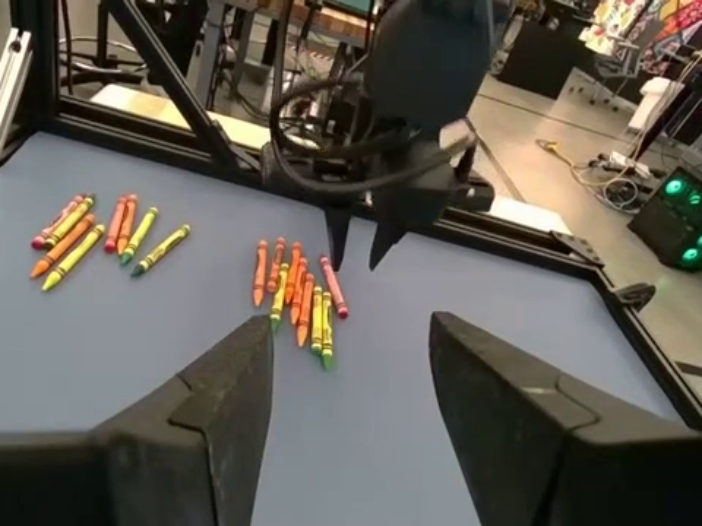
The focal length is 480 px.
Q: To approach the yellow-green crayon at (75, 256) from its side facing toward the gripper, should you come in from the left or right, in the camera's view?
a. left
b. right
A: b
Q: Suppose two grippers wait at opposite side edges of the image. Which one, right or left, has the shorter reach to the orange crayon at (81, 227)?
a. right
b. left
A: b
